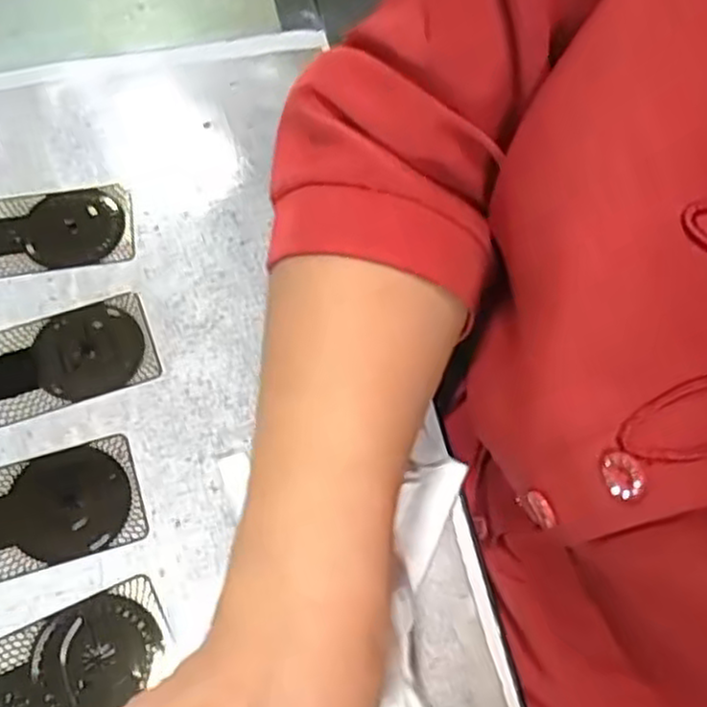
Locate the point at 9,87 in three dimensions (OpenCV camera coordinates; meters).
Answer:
(-0.192, -0.145, 0.419)

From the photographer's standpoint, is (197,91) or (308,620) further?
(197,91)

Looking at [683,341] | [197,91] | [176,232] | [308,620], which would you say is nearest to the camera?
[683,341]

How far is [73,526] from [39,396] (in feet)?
0.210

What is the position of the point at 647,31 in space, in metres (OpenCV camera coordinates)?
(0.059, -0.065, 0.170)

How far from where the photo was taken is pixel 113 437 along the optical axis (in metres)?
0.306

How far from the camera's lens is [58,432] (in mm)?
307

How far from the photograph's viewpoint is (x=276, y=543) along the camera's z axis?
20.8 centimetres

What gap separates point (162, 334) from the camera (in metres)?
0.335

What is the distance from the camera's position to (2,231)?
0.363 metres

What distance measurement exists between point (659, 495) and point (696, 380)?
0.028m

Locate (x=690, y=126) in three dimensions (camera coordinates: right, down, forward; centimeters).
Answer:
(6.6, -4.4, 16.3)

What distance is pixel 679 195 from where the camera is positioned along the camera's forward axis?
166 millimetres

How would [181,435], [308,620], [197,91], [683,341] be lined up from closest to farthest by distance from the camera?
[683,341]
[308,620]
[181,435]
[197,91]

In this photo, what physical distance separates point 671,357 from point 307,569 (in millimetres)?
104

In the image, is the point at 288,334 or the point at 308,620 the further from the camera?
the point at 288,334

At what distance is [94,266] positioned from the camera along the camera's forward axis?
355 mm

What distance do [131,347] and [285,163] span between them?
0.114 m

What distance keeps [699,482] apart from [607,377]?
32 mm

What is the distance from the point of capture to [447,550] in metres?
0.286

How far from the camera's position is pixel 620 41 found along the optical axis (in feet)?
0.573

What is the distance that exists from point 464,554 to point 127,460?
0.465ft
